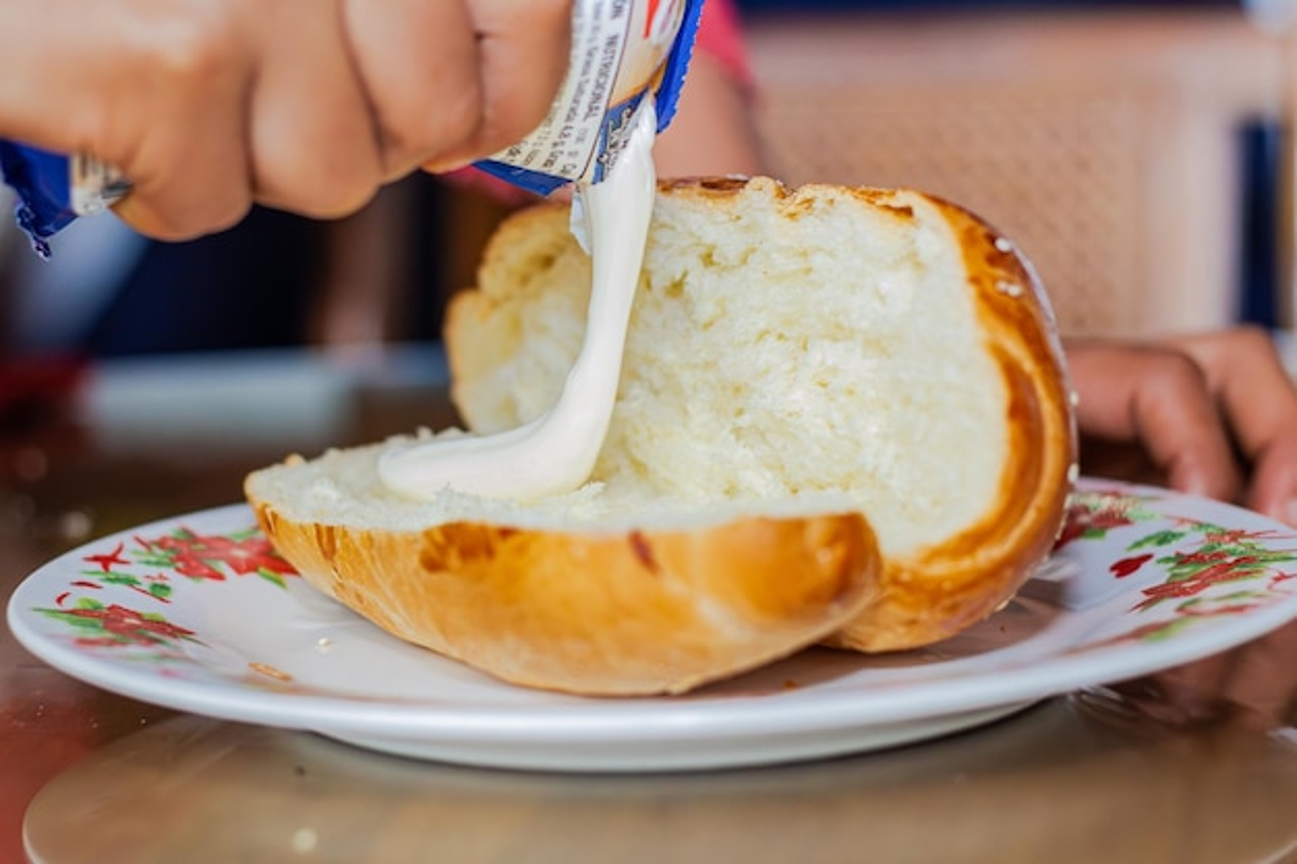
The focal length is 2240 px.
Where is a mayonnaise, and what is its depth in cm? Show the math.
Position in the image: (591, 371)
Endpoints: (487, 496), (653, 106)
Size in the image = sqrt((653 - 487)^2 + (496 - 106)^2) = 424 px
True size ≈ 7.0 cm
Distance from the camera = focal length * true size / size in the image = 2240 * 7.0 / 424 = 37.0 cm
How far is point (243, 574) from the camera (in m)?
0.40
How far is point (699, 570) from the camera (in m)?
0.31
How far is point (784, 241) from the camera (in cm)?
37.7
